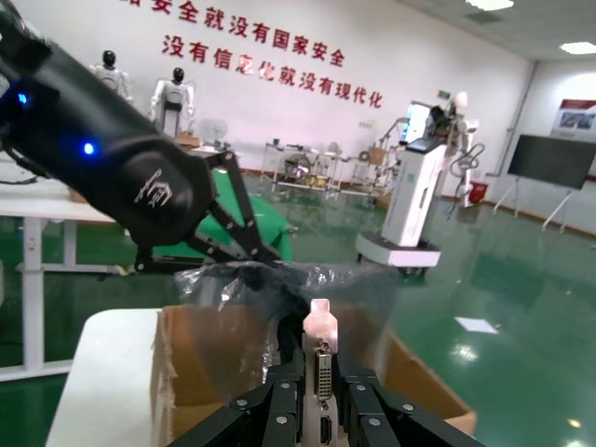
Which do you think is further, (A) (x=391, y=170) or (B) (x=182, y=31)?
(A) (x=391, y=170)

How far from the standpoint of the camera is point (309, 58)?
5.70 metres

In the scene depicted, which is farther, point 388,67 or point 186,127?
point 388,67

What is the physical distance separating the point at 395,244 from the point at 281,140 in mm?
3397

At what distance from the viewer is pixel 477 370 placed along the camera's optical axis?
80.81 inches

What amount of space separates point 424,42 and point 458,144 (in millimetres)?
3975

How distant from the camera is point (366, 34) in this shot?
5831 mm

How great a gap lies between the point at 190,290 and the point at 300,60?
6067 millimetres

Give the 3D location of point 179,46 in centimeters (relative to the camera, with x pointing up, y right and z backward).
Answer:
(253.4, -170.0, -510.1)

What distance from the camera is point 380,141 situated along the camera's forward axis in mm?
6354

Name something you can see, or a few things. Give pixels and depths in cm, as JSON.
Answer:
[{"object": "graphics card", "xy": [318, 358], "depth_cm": 14.4}]

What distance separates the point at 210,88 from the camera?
17.789 feet

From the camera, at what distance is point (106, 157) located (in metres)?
0.22

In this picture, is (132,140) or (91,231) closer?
(132,140)

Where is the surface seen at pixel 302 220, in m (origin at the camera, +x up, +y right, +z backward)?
(0.068, 0.026, -4.366)

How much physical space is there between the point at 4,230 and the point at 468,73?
6.99 metres

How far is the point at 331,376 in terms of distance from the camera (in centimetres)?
14.4

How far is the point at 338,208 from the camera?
528.0 cm
